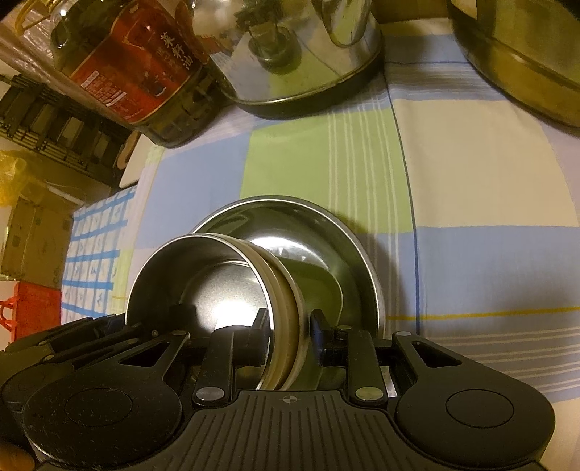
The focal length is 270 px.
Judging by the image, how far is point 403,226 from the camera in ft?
0.690

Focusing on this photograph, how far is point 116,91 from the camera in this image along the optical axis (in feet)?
0.805

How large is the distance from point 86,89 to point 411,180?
0.404 metres

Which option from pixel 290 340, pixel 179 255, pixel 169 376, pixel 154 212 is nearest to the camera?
pixel 169 376

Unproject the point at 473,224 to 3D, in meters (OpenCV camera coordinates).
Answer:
(0.150, -0.021, 0.182)

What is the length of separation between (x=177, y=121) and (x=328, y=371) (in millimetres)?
358

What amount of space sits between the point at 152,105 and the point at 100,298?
2.738 ft

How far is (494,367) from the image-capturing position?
14.4cm

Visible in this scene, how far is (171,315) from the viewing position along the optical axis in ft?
0.542

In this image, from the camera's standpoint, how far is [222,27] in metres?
0.199

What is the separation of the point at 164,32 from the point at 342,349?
0.375m

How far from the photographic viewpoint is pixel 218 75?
27.3cm

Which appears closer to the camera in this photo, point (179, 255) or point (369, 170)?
point (179, 255)

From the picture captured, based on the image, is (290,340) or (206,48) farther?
(206,48)

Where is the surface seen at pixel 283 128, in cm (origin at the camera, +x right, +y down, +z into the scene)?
(-0.5, -14.3, 29.7)

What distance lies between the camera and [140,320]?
0.148m

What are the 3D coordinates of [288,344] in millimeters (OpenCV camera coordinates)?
(0, 43, 118)

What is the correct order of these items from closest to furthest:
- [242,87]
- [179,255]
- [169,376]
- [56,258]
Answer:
1. [169,376]
2. [179,255]
3. [242,87]
4. [56,258]

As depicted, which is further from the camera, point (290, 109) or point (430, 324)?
point (290, 109)

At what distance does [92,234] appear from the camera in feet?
3.257

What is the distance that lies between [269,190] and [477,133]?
0.223 metres

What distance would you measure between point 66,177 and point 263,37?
6.098ft

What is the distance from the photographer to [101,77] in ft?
0.716
